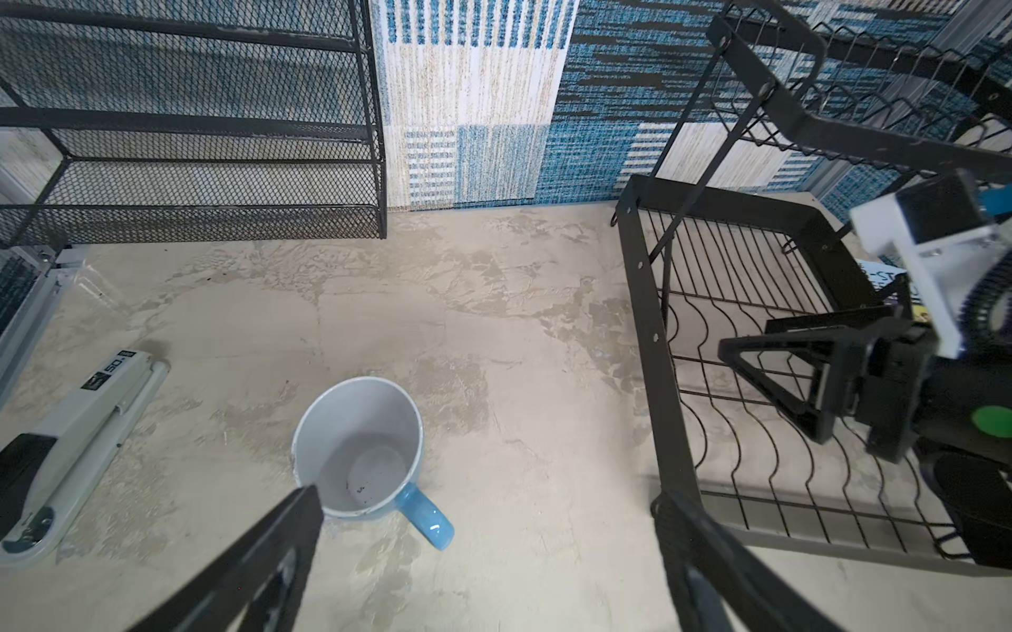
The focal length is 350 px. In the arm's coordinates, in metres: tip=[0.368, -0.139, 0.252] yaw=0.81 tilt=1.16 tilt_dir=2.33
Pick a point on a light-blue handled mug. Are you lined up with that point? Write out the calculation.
Light-blue handled mug: pixel (367, 483)
Spot straight below the gripper: (453, 577)
Error right in the picture ≈ -0.078 m
Error up in the picture ≈ 0.061 m
Picture right, in the arm's axes = (cos(yaw), sin(yaw)) = (cos(0.81), sin(0.81)) = (0.689, 0.724)
Picture up, in the arm's axes = (-sin(yaw), cos(yaw)) = (-0.724, 0.689)
Move = error right · picture right + error up · picture up = -0.078 · (0.689, 0.724) + 0.061 · (-0.724, 0.689) = (-0.098, -0.014) m
New position = tip + move = (0.368, -0.139) + (-0.098, -0.014) = (0.270, -0.153) m
Distance to move = √((-0.098)² + (-0.014)²) = 0.099 m
Lined up (within 0.02 m)? 0.099 ≥ 0.02, so no
